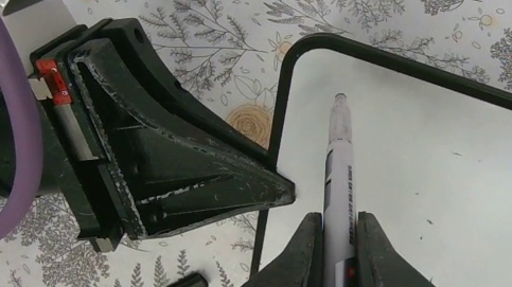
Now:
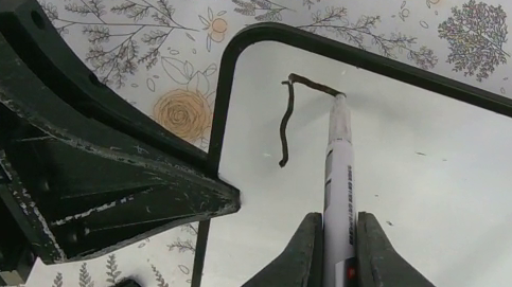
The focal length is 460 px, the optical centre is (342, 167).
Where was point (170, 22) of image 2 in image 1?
[243, 45]
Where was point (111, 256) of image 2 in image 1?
[183, 250]
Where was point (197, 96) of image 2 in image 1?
[264, 110]
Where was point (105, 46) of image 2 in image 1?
[188, 66]
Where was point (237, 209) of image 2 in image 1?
[292, 201]
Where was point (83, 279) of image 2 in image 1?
[157, 270]
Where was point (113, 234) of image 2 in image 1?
[186, 217]
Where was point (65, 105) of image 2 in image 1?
[152, 105]
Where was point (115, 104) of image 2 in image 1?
[192, 108]
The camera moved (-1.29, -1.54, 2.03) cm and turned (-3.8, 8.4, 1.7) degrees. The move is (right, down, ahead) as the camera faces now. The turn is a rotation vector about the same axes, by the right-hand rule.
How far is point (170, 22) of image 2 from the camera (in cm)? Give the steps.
In image 1: (243, 45)
Lens distortion: small
Without the rotation = (243, 45) rotated by (3.8, -8.4, -1.7) degrees = (162, 10)
Shift in y = 10 - 22 = -12 px
Pixels from centre = 10 - 167 = -157 px
Depth = (focal length * move down - pixels from centre * move ahead) / shift = (460 * (-1.54) - (-157) * 2.03) / (-12) = (-708.4 - (-318.71)) / (-12) = -389.69 / (-12) = 32.5 cm
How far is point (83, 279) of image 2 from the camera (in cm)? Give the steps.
In image 1: (157, 270)
Lens distortion: small
Without the rotation = (157, 270) rotated by (3.8, -8.4, -1.7) degrees = (79, 251)
Shift in y = 251 - 279 = -28 px
Pixels from centre = 251 - 167 = 84 px
Depth = (focal length * move down - pixels from centre * move ahead) / shift = (460 * (-1.54) - 84 * 2.03) / (-28) = (-708.4 - 170.52) / (-28) = -878.92 / (-28) = 31.4 cm
